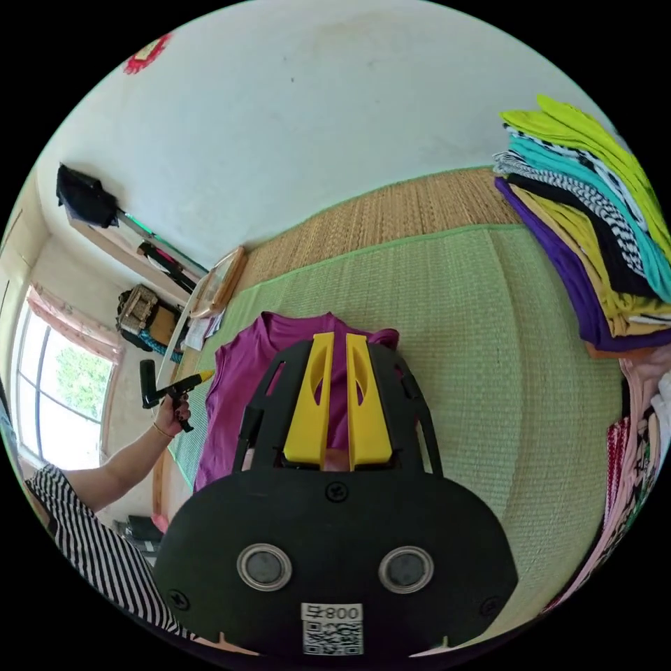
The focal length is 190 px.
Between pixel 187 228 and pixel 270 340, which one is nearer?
pixel 270 340

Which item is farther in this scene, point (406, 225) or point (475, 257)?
point (406, 225)

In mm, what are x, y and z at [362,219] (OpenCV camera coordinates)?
(68, -342, 490)

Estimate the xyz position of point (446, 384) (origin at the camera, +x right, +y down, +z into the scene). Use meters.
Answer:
(0.149, 0.062, 0.242)

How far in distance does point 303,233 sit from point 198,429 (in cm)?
81.8

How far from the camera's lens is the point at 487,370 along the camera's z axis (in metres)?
0.215

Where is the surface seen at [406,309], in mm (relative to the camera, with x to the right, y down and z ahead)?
(117, -53, 321)

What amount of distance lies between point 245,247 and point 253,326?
60.5 cm

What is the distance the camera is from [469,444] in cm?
19.3

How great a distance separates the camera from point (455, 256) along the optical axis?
0.302 meters

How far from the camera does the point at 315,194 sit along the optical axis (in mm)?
586

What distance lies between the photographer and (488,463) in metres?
0.168

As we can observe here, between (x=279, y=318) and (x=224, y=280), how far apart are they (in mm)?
491

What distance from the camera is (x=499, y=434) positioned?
6.91 inches

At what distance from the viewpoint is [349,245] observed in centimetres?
47.6

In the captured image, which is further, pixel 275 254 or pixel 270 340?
pixel 275 254

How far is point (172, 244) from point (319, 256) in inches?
46.97

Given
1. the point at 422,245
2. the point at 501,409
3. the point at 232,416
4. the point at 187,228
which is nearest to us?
the point at 501,409

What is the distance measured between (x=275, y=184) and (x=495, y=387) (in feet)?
2.761

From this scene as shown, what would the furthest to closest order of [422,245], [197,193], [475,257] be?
[197,193] > [422,245] > [475,257]

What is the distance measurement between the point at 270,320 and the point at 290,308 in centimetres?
7.0

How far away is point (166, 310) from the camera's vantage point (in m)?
1.977

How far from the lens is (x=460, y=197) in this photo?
34.1 centimetres
